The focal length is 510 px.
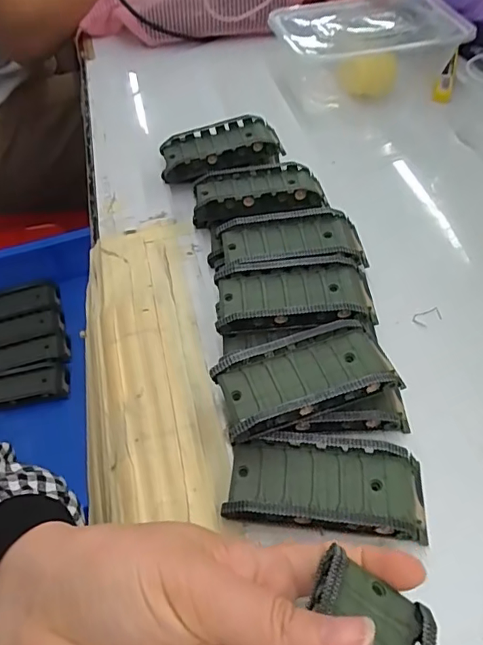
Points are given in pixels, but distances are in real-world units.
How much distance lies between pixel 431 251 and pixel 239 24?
37.8 centimetres

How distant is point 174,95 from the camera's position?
0.59 metres

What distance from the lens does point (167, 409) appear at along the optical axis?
0.948ft

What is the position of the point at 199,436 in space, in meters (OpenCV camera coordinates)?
(-0.023, 0.064, 0.282)

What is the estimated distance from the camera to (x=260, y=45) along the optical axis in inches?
22.30

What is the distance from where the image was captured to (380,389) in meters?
0.27

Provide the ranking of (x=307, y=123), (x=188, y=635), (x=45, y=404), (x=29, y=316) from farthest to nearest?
(x=29, y=316) > (x=45, y=404) > (x=307, y=123) > (x=188, y=635)

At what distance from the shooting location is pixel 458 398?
30.1cm

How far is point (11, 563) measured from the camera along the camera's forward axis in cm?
18.8

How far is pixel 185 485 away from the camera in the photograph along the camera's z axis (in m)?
0.26

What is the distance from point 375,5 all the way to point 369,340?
405 mm

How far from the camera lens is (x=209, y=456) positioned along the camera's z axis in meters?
0.28

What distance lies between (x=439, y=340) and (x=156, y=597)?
0.782ft

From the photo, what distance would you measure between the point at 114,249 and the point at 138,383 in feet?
0.42

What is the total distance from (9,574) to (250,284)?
204mm

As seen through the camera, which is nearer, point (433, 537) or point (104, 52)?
point (433, 537)

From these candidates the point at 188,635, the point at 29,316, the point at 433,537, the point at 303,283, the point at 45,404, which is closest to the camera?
the point at 188,635

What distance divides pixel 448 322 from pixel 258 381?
142 mm

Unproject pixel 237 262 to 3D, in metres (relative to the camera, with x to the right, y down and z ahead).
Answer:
(-0.003, -0.039, 0.330)

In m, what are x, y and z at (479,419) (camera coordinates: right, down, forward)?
(0.135, 0.055, 0.295)

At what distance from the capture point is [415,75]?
48.2cm

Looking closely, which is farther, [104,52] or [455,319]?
[104,52]

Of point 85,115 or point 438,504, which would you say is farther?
point 85,115
